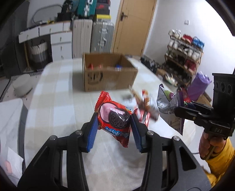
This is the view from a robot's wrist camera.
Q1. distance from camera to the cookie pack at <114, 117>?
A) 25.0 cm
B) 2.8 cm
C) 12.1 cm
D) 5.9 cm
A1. C

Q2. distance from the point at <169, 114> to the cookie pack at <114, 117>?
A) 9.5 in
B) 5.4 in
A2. B

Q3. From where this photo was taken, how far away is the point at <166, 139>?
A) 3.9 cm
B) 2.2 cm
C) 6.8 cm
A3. C

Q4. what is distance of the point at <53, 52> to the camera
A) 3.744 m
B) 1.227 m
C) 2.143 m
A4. B

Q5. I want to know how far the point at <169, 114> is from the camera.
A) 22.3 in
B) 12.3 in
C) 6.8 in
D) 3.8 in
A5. C

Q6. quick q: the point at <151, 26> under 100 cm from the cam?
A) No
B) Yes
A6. A

